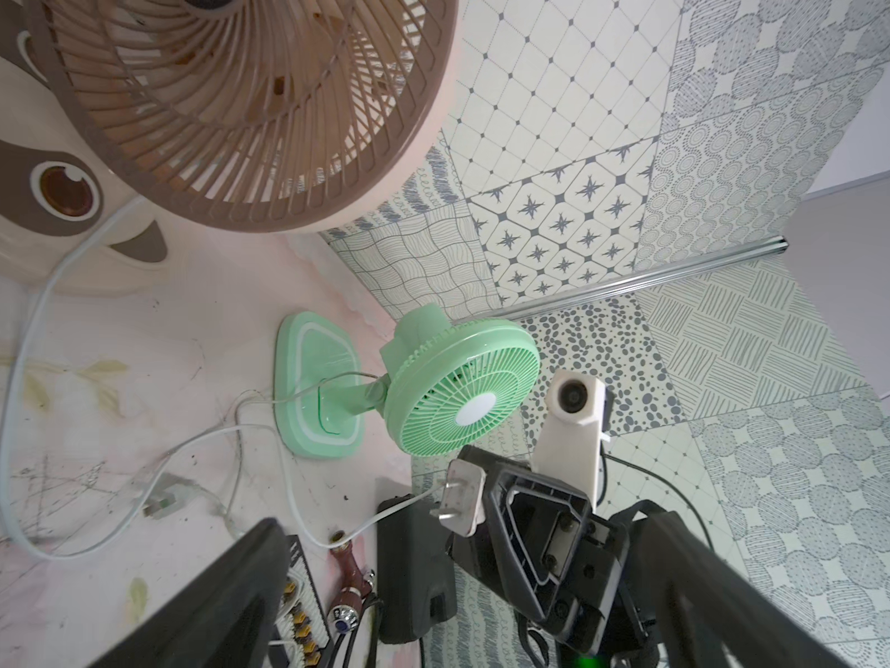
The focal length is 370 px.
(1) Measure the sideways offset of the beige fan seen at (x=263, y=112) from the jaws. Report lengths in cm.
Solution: Left 10.7 centimeters
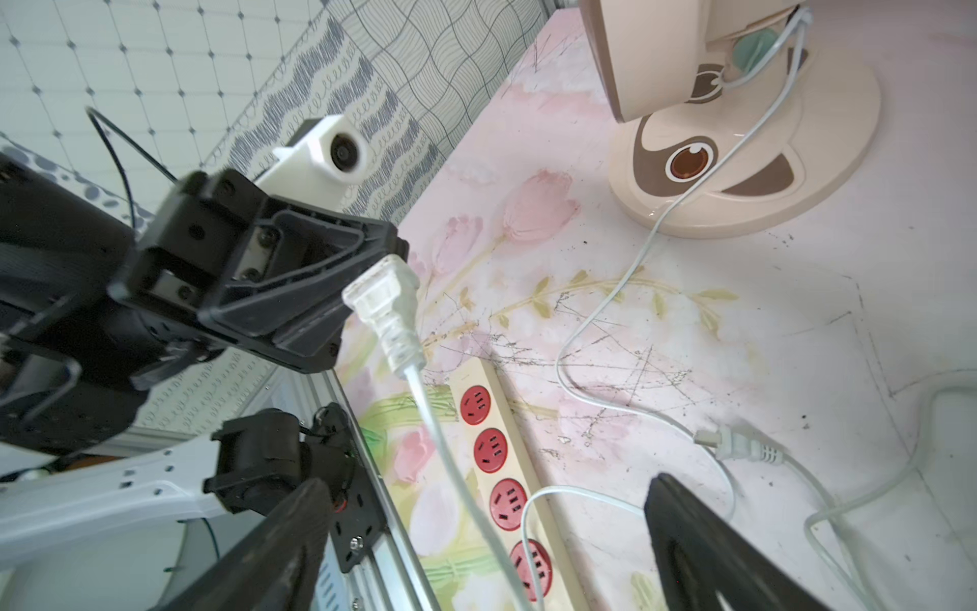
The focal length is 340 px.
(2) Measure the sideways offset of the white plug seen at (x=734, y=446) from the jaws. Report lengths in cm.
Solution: Right 17.7 centimeters
